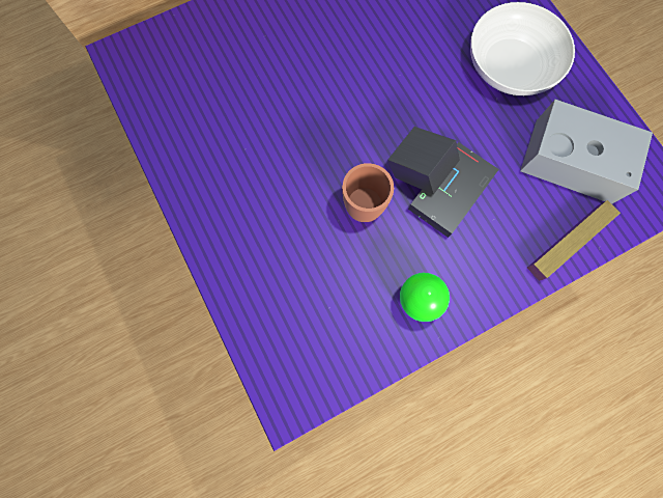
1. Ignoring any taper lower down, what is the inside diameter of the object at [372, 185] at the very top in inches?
approx. 2.4 in
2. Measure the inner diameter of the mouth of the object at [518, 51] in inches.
approx. 6.1 in
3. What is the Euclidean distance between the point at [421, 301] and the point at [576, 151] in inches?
approx. 12.3 in
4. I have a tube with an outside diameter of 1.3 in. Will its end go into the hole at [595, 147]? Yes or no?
no
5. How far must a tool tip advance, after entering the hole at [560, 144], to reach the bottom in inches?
approx. 0.2 in
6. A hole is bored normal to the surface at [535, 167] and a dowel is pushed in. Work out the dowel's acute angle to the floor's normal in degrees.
approx. 90 degrees
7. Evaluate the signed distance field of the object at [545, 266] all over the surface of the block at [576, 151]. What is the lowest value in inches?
approx. 0.4 in
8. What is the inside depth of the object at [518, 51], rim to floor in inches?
approx. 1.6 in
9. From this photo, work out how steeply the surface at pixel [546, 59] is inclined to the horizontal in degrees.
approx. 30 degrees
